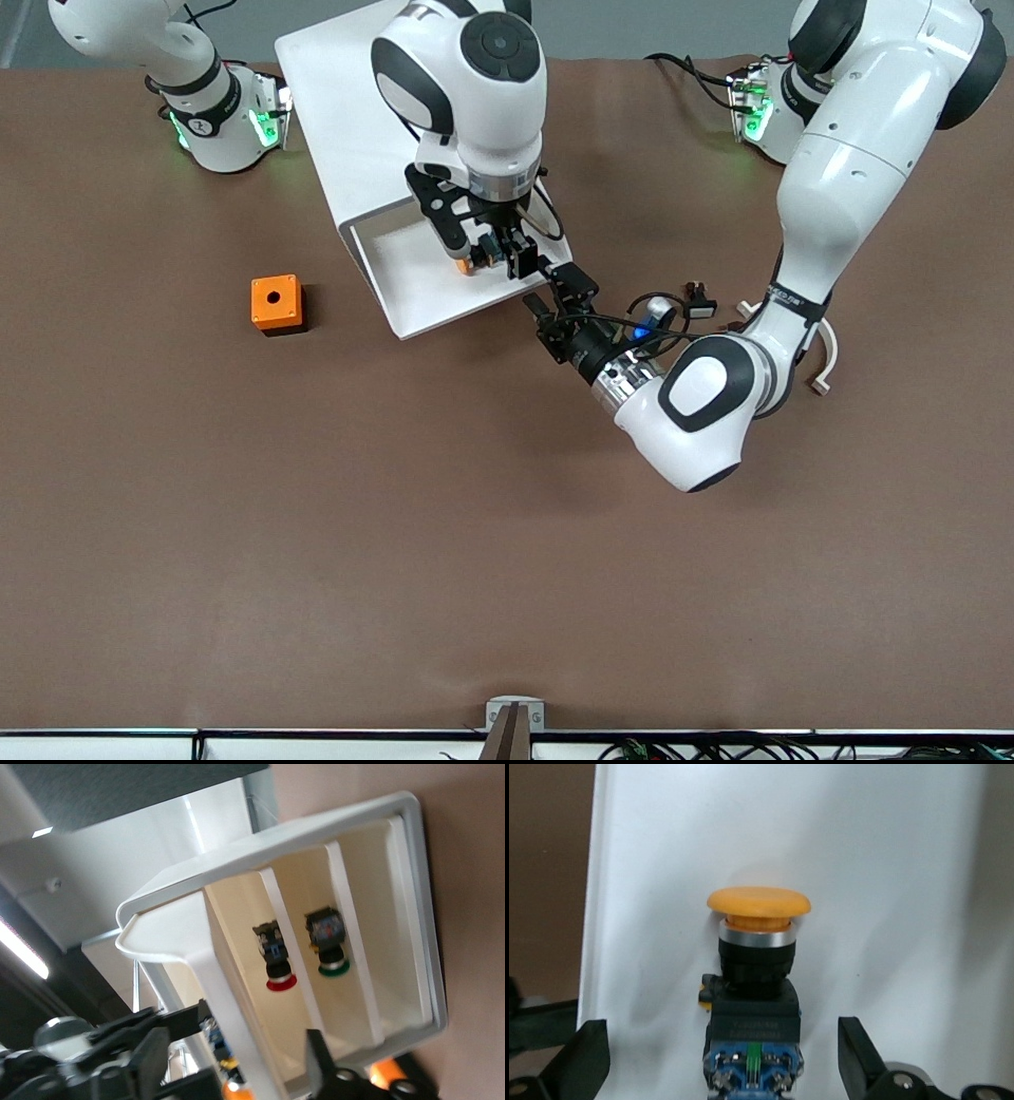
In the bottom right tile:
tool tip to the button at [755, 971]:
31 mm
